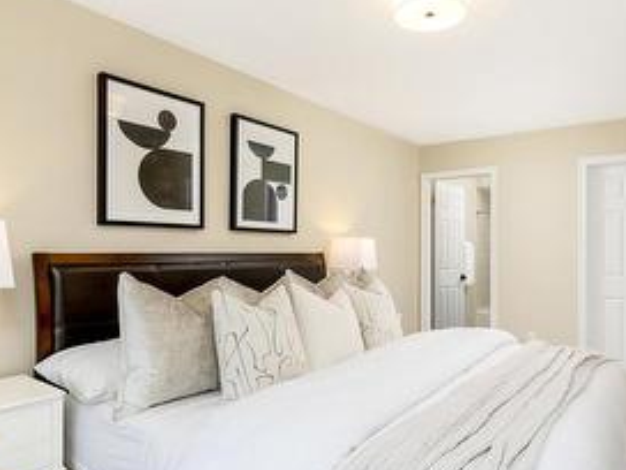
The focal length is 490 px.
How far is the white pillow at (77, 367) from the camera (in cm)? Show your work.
Opposite edges: (33, 370), (119, 370)
Physical span ≈ 35.0 cm
Apparent span = 119 - 33 = 86 px
Depth = focal length * physical span / apparent span = 490 * 35.0 / 86 = 199.4 cm
